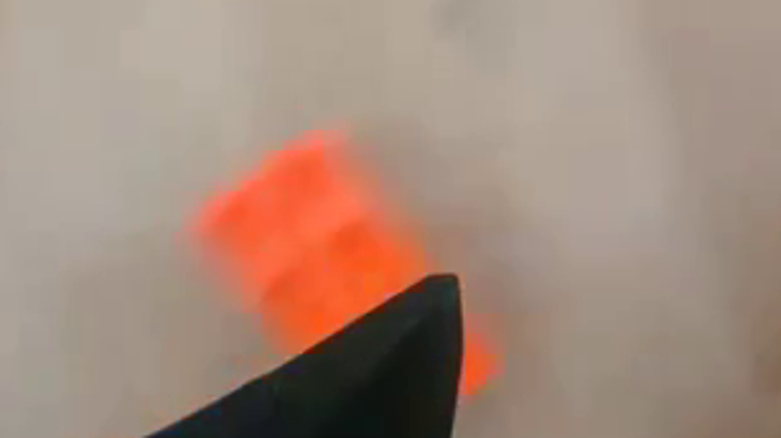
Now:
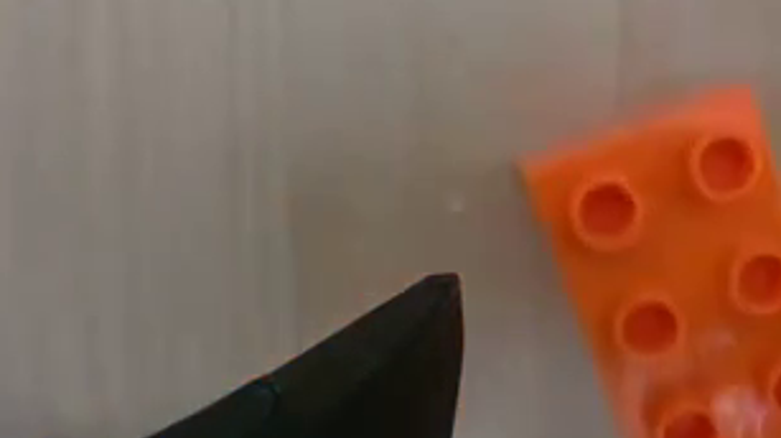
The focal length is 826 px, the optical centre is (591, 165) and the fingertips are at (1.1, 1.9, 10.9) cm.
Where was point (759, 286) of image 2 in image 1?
[353, 242]
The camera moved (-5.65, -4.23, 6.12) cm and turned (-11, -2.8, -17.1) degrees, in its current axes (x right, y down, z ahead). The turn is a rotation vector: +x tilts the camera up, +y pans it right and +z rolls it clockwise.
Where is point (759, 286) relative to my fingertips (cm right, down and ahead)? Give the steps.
In image 1: (353, 242)
Lens distortion: small
Without the rotation = (353, 242) rotated by (11, 2.8, 17.1) degrees = (405, 18)
Disparity in x = 405 - 759 = -354 px
Pixels from centre = 405 - 591 = -186 px
Depth = (focal length × move right - pixels from centre × move ahead) / disparity = (826 × (-5.65) - (-186) × 6.12) / (-354) = (-4666.9 - (-1138.32)) / (-354) = -3528.58 / (-354) = 10.0 cm
Right of the camera = (x - centre x) × depth / focal length = (759 - 591) × 10.0 / 826 = 2.0 cm
Down from the camera = (y - centre y) × depth / focal length = (286 - 165) × 10.0 / 826 = 1.5 cm
From the fingertips = (right, down, depth) - fingertips = (2.0, 1.5, 10.0) - (1.1, 1.9, 10.9) = (0.9, -0.4, -0.9) cm
Would the fingertips close on that exact spot? yes
